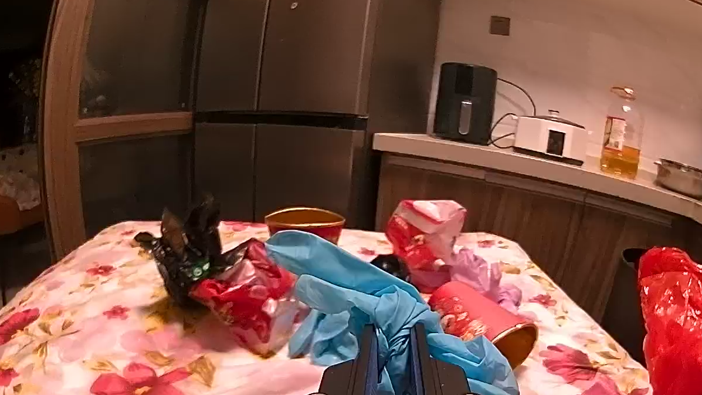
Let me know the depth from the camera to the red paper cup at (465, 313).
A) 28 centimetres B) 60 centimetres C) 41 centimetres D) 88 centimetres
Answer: A
